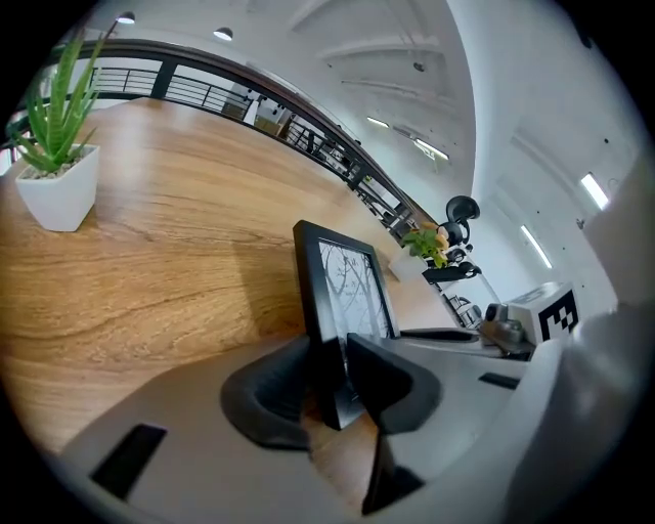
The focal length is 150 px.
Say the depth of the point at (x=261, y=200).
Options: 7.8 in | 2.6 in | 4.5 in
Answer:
7.8 in
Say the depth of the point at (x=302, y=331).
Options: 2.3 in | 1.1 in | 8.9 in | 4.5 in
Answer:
4.5 in
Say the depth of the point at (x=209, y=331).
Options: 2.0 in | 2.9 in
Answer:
2.9 in
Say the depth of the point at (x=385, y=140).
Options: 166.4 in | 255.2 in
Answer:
166.4 in
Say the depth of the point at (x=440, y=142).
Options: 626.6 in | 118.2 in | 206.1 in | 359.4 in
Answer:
118.2 in
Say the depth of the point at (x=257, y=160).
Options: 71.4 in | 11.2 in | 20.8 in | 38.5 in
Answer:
11.2 in
